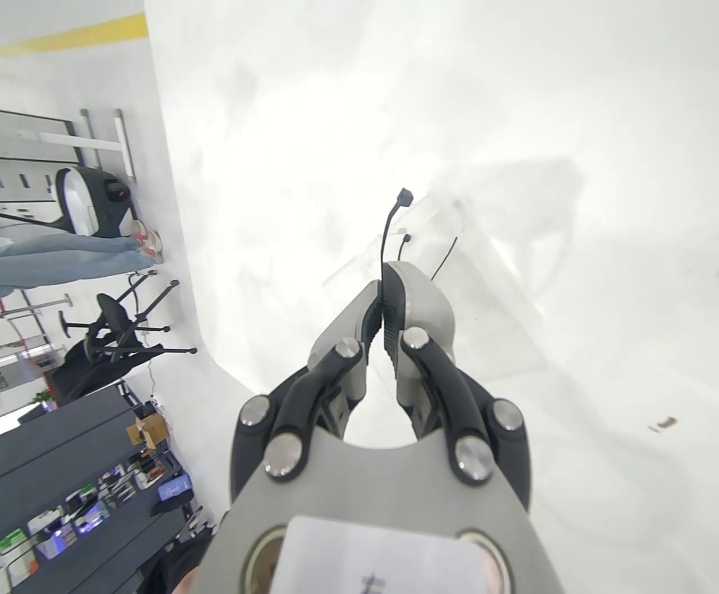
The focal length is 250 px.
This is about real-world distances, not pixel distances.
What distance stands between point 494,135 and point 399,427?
0.757ft

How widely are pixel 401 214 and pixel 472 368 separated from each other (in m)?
0.115

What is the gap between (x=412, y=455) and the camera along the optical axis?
6.1 centimetres

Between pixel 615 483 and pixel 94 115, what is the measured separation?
3.370 metres

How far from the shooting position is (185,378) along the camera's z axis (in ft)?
8.791

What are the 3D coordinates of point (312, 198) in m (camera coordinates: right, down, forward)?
(-0.056, -0.065, 0.205)

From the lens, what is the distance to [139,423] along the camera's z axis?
3.781 m

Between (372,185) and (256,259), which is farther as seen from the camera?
(256,259)

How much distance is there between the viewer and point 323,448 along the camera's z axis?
0.204 feet

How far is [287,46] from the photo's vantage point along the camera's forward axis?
0.182 metres

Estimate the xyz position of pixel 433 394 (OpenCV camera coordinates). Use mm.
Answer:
(15, 35, 74)

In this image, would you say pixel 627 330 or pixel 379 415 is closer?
pixel 627 330

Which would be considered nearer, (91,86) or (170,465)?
(91,86)

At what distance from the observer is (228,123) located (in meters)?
0.234

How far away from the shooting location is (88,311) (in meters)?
3.027

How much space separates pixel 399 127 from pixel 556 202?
0.099 m

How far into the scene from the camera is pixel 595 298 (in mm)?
126
